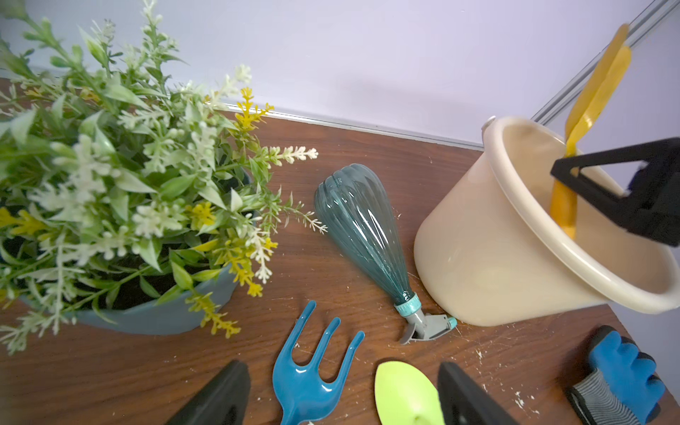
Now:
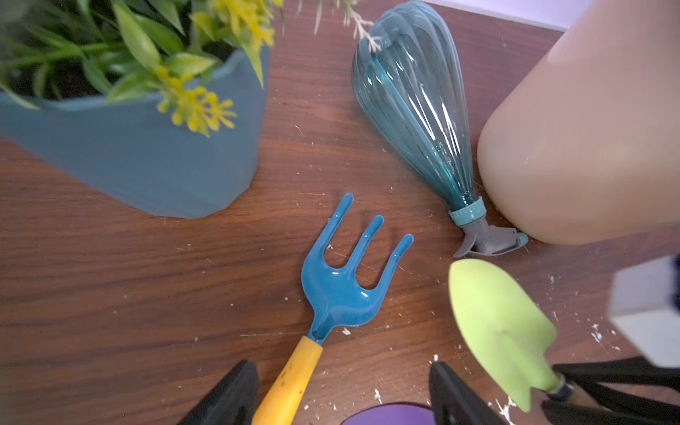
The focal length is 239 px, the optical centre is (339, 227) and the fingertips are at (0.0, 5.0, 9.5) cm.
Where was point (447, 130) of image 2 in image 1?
[385, 247]
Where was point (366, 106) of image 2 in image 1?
[325, 224]
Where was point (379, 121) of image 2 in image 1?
[335, 238]
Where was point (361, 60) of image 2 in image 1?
[320, 195]
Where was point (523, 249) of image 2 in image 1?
[455, 331]
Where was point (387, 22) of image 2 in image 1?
[336, 176]
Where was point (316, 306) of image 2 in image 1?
[284, 404]
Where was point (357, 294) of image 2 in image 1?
[319, 388]
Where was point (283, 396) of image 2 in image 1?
out of view
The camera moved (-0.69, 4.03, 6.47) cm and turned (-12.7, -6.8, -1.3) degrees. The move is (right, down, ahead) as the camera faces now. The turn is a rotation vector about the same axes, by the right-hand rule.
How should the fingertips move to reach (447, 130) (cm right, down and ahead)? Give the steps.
Match in image 1: (385, 247)
Lens distortion: small, but non-square pixels can throw off triangulation
Estimated depth ≈ 21.1 cm
Right of the camera ≈ 9.5 cm
Down from the camera ≈ -8.1 cm
From the fingertips = (right, down, depth) - fingertips = (9.5, -8.1, 21.1) - (0.0, 5.0, 9.5) = (9.5, -13.1, 11.6) cm
If I closed now, would that point be between the fingertips? no
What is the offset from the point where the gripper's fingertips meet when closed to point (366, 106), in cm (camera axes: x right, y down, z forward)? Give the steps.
Match in image 1: (325, 224)
Lens distortion: small, but non-square pixels can throw off triangulation
Estimated depth ≈ 22.7 cm
Right of the camera ≈ 2.5 cm
Down from the camera ≈ -10.9 cm
From the fingertips = (right, down, depth) - fingertips = (2.5, -10.9, 22.7) - (0.0, 5.0, 9.5) = (2.5, -15.9, 13.2) cm
If I closed now, would that point be between the fingertips? no
